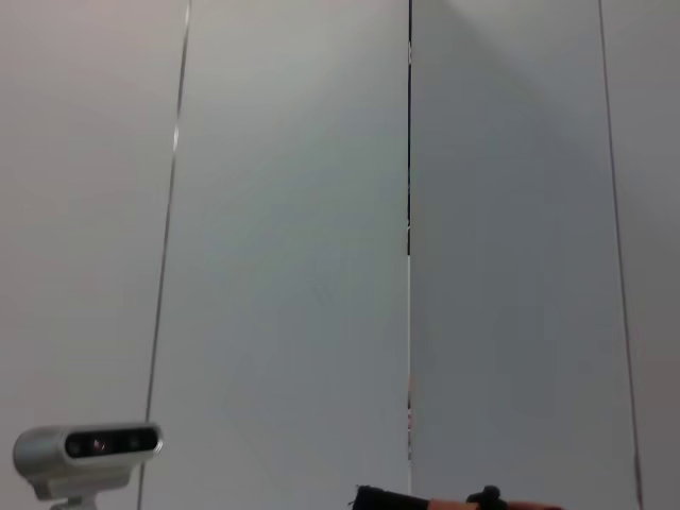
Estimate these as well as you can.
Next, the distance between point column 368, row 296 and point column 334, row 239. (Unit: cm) 10.1 cm
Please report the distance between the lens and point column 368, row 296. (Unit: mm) 973 mm
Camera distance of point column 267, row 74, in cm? 95.5 cm
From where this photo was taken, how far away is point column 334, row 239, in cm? 96.2 cm
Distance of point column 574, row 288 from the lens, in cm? 80.0 cm
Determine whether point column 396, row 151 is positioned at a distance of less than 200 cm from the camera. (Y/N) Y
